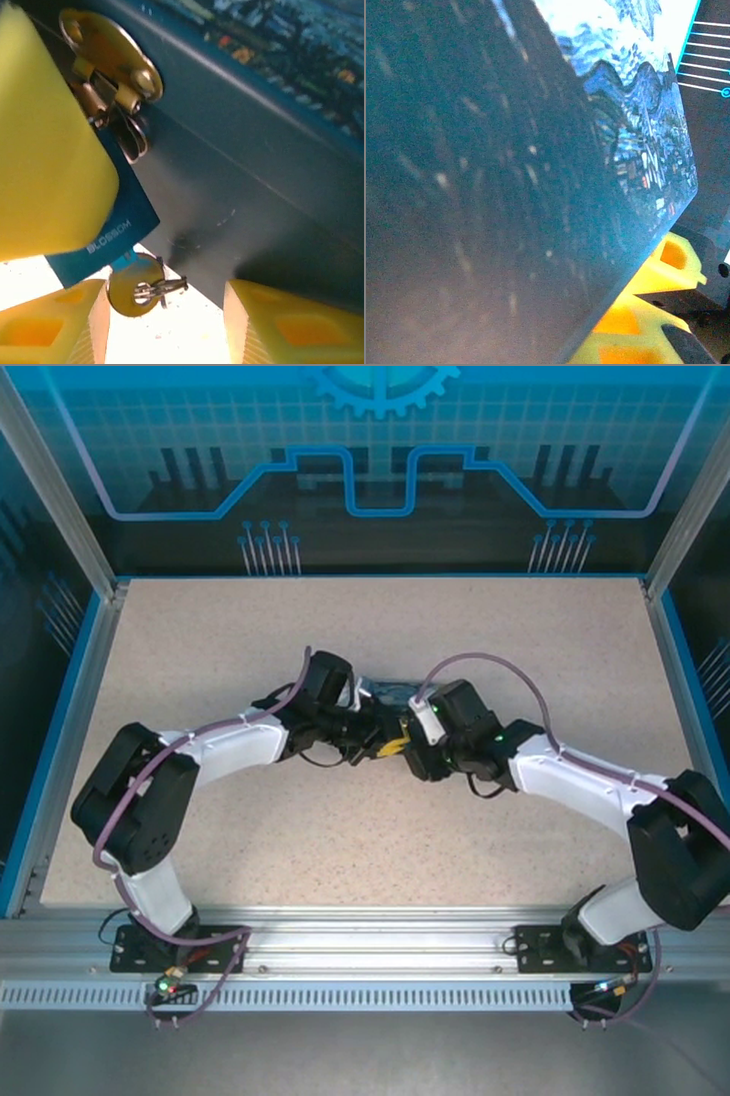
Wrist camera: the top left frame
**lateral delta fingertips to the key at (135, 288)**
Left: 0.8 centimetres

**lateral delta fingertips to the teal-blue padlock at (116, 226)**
Left: 1.1 centimetres

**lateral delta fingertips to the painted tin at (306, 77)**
Right: 1.8 centimetres

